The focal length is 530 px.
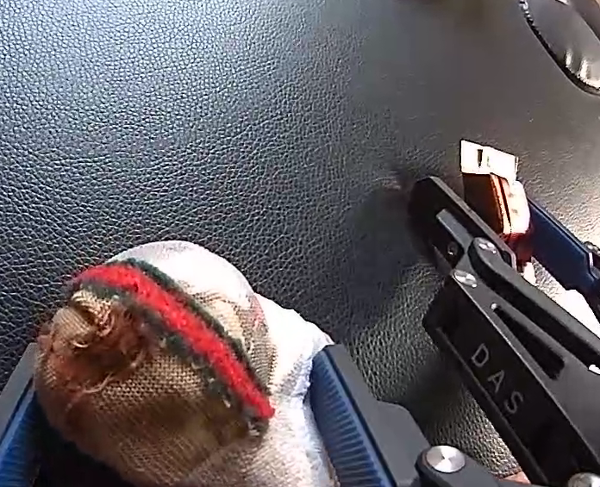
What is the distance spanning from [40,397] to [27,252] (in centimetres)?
5.0

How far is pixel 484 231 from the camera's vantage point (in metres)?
0.17

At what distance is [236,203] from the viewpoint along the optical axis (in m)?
0.16

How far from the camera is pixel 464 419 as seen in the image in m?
0.18

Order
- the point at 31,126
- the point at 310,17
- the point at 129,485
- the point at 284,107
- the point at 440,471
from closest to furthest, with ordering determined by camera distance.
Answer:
the point at 440,471, the point at 129,485, the point at 31,126, the point at 284,107, the point at 310,17

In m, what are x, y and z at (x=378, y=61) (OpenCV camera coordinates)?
(0.038, -0.082, 0.232)

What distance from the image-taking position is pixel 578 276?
196mm

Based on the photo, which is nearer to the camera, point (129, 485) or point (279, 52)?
point (129, 485)

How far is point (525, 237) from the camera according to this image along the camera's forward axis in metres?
0.21

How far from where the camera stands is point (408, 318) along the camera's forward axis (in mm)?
180

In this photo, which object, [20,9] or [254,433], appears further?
[20,9]

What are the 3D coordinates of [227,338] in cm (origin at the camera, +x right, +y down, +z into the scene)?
(-1.3, 1.8, 9.6)

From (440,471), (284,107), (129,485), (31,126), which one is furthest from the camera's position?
(284,107)

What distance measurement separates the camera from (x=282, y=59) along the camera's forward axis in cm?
20.1

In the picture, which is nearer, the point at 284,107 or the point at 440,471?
the point at 440,471

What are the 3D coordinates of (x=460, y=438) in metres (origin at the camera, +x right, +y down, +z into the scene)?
(0.059, 0.068, 0.174)

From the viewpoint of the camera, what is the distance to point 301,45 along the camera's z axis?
0.691 ft

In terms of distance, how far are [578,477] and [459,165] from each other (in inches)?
6.66

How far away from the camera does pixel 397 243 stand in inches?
7.55

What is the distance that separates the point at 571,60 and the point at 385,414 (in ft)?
1.30

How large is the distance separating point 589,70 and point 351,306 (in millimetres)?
366

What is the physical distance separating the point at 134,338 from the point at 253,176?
91 mm

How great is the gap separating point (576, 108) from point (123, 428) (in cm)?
36.5
